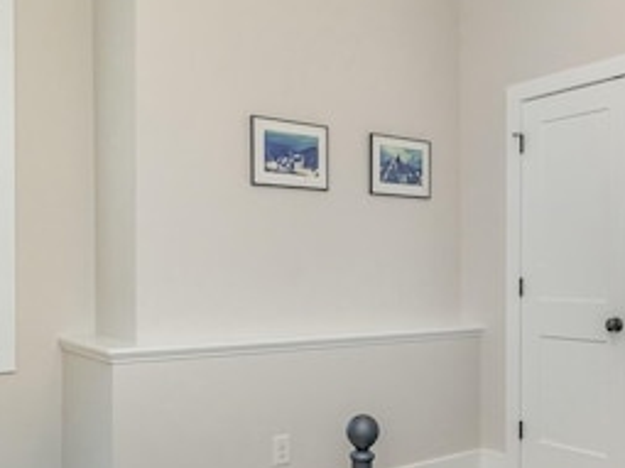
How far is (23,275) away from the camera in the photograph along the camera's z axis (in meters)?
3.16

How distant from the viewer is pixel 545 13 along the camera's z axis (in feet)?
11.4

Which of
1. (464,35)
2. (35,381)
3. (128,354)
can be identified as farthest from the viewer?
(464,35)

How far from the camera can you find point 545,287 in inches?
134

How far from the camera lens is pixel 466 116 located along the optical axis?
390cm

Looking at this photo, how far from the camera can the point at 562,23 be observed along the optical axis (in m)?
3.39

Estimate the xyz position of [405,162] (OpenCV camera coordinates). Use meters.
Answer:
(0.50, -0.36, 3.69)

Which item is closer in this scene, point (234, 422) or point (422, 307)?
point (234, 422)

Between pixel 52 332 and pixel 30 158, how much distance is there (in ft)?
2.52

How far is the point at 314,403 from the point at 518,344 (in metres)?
1.14

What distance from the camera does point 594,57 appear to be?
3.23m

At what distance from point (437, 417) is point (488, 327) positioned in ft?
1.87

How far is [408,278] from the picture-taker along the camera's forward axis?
12.0ft

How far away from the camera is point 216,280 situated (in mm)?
3069

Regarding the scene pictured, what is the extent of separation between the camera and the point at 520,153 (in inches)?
141

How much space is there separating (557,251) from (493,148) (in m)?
0.70

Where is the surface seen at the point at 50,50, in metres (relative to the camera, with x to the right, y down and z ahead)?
(-1.15, -0.80, 3.31)

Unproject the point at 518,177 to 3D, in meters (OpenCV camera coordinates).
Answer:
(1.08, -0.29, 3.57)

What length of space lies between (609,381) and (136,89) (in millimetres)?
2420

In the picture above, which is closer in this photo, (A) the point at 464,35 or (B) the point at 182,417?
(B) the point at 182,417

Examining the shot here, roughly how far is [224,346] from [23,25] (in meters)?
1.66

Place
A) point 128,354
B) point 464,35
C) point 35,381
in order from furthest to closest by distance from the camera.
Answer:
point 464,35 > point 35,381 > point 128,354

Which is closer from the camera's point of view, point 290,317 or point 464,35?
point 290,317
